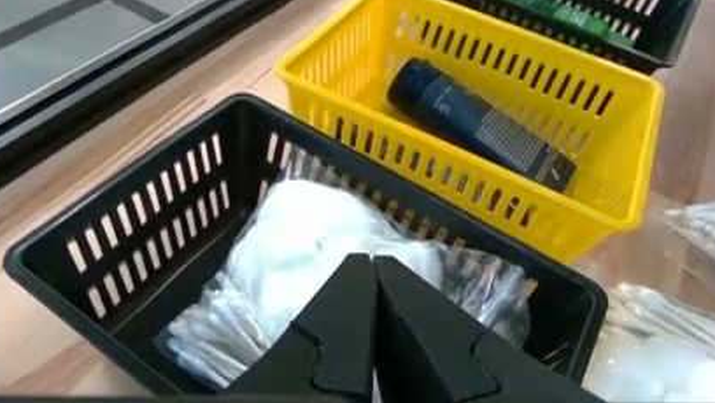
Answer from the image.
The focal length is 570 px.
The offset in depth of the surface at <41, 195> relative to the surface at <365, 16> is -5.6 cm.
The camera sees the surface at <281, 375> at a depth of 6.2 cm.
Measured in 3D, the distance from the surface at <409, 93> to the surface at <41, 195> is 18.6 cm.
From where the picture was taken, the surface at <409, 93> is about 30.1 cm away.
